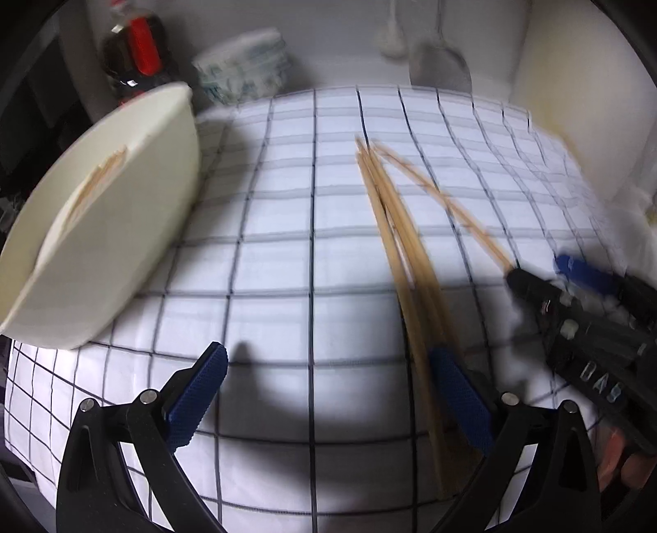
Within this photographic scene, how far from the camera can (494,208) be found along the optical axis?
163mm

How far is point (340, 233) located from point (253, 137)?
0.151 m

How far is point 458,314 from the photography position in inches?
4.90

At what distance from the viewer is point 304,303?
13.3cm

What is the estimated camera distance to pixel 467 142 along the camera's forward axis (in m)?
0.209

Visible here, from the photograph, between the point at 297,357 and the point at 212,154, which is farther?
the point at 212,154

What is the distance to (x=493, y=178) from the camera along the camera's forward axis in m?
0.181

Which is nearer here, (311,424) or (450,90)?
(311,424)

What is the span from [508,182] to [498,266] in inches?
4.16

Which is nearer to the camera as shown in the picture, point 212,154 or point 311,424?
point 311,424

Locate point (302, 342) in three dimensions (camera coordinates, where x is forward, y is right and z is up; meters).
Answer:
(0.122, -0.013, -0.034)

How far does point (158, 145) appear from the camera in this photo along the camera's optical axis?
0.103m

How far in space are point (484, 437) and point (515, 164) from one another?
0.873 ft

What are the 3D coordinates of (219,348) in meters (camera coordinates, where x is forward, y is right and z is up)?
(0.101, -0.048, -0.033)

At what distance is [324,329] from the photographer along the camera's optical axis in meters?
0.126

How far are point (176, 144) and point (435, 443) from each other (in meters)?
0.218

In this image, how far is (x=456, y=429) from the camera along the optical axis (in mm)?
93

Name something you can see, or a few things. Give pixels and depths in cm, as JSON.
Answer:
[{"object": "cream bowl", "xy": [115, 222], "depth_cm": 9.2}]
